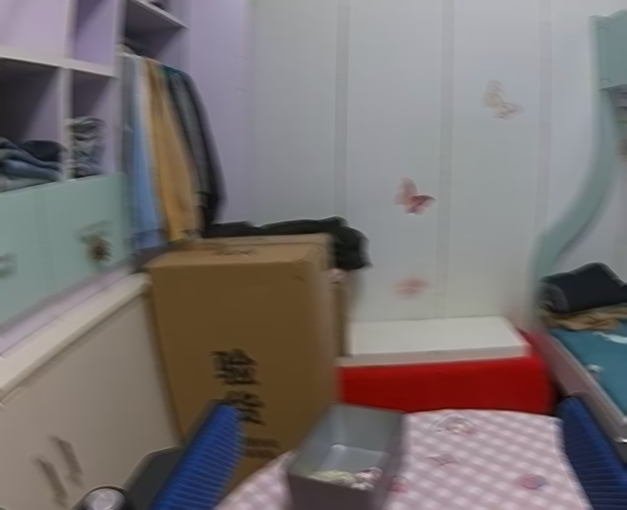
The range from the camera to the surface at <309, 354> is 1.09 m.
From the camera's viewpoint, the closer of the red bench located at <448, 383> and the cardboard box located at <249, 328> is the cardboard box.
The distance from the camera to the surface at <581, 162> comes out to 1.57 m.
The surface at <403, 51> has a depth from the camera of 1.58 m.
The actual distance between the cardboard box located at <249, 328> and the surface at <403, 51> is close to 1.17 m.
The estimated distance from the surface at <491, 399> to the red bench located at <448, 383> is 0.18 m.
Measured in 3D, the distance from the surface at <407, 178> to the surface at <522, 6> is 0.86 m.
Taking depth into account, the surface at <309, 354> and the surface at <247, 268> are 0.26 m apart.
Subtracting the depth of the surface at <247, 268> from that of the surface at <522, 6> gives 0.42 m.
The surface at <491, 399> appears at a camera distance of 1.45 m.
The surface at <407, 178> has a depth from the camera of 1.68 m.
